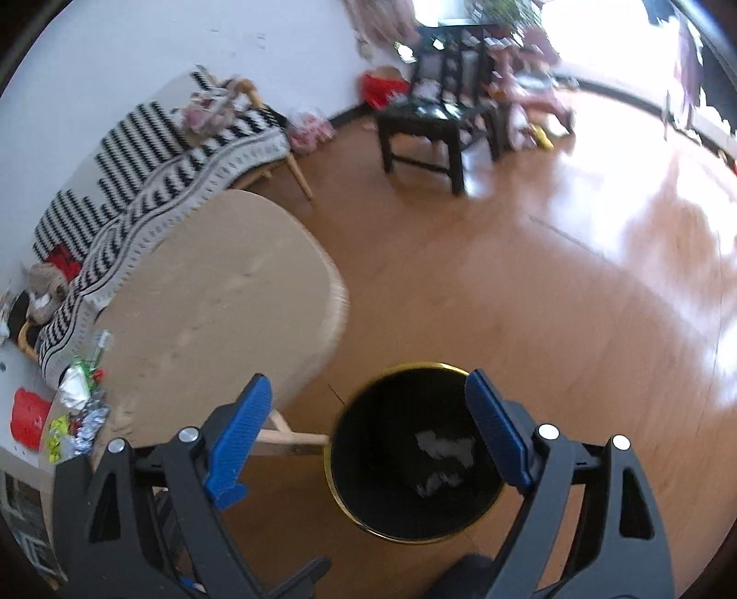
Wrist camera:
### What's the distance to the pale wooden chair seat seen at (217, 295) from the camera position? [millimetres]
It's 295 millimetres away.

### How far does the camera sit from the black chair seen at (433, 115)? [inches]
The camera is 32.7 inches from the black chair seen at (433, 115).

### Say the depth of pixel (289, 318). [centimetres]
Pixel (289, 318) sits about 23.9 centimetres away.

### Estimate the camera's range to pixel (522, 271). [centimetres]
69.1 centimetres from the camera.

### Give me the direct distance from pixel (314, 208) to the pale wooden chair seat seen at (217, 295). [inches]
The distance is about 38.9 inches.

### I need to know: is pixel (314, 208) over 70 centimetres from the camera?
Yes.

